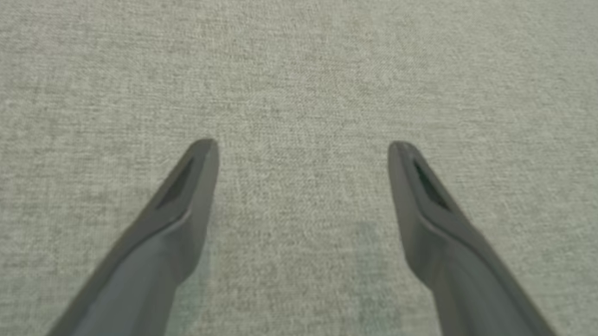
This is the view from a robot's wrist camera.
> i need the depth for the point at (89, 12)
Roughly 5.7 in.
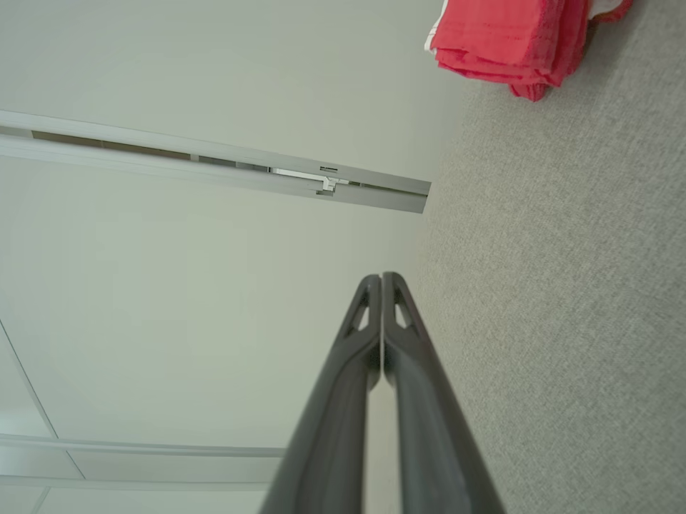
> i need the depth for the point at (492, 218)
Roughly 10.0 in.
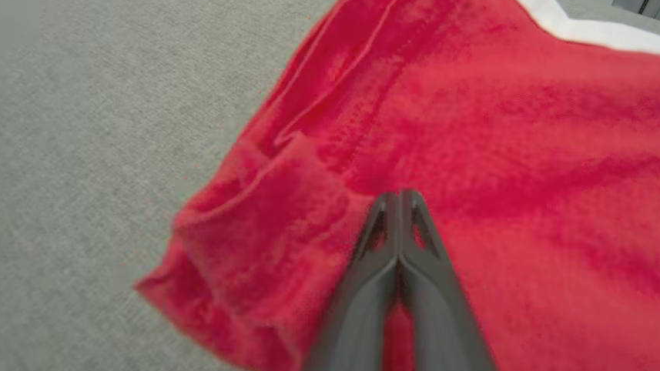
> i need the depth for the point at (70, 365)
Roughly 5.0 in.
